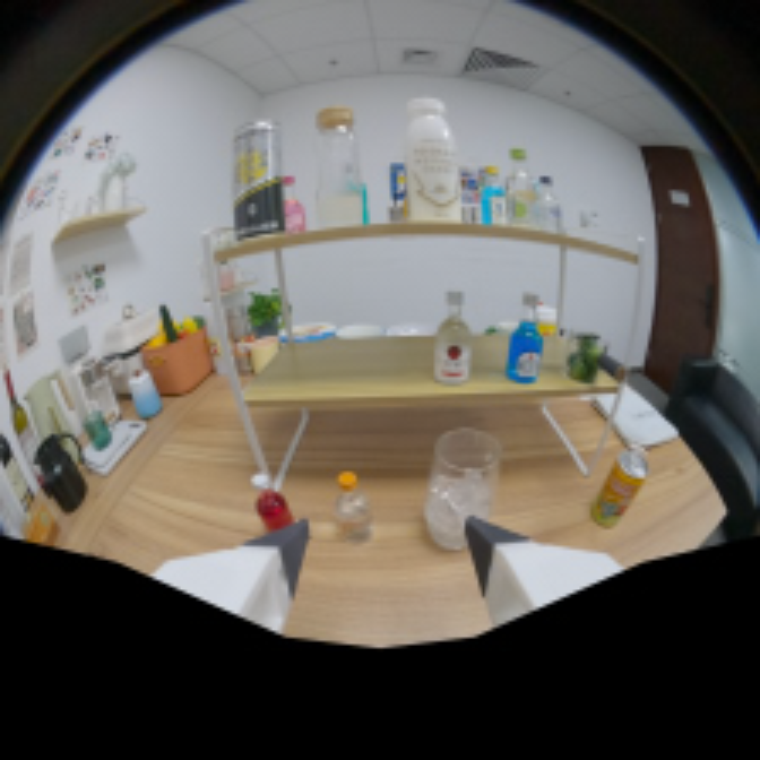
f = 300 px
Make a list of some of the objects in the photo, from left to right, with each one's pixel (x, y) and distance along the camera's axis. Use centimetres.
black and silver can: [259, 188]; 22.4 cm
small red bottle: [273, 507]; 28.9 cm
glass jar with lid: [337, 178]; 22.5 cm
clear bottle with orange cap: [351, 507]; 29.1 cm
two-tier wooden shelf: [398, 371]; 35.9 cm
white bottle: [432, 154]; 20.6 cm
clear liquor bottle: [452, 340]; 29.3 cm
clear glass pitcher: [466, 463]; 30.1 cm
blue liquor bottle: [527, 344]; 28.9 cm
white bottle: [547, 215]; 30.7 cm

